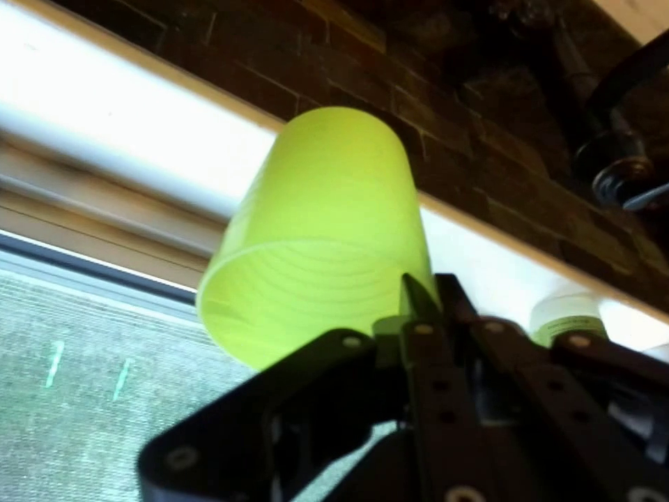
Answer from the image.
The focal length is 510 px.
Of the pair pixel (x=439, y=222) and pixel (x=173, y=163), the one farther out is pixel (x=439, y=222).
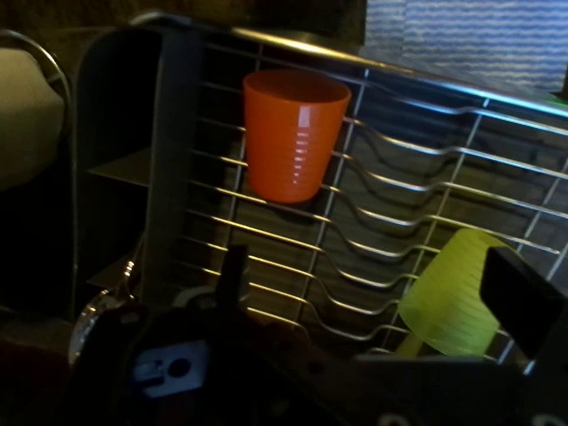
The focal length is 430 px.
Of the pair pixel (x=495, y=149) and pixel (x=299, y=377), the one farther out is pixel (x=495, y=149).
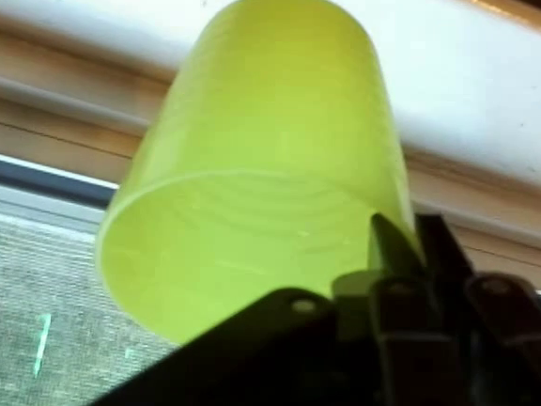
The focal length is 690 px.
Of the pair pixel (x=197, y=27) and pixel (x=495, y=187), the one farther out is pixel (x=495, y=187).
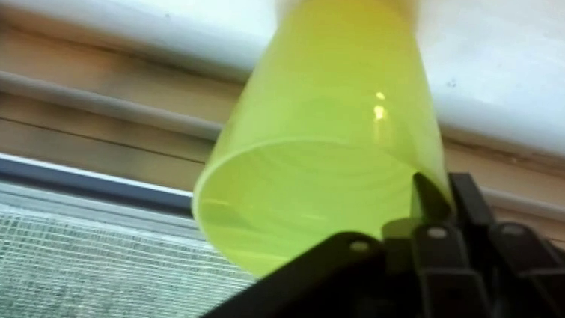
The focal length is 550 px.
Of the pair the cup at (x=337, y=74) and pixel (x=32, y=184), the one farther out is pixel (x=32, y=184).
